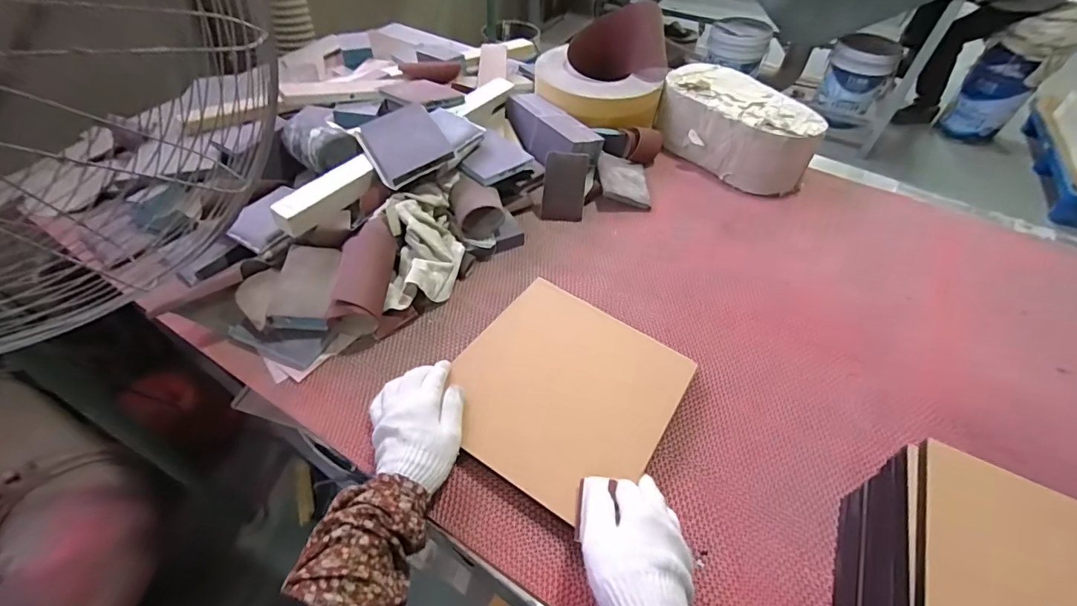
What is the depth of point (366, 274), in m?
0.585
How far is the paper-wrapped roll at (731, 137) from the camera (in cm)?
84.3
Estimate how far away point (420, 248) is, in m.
0.616
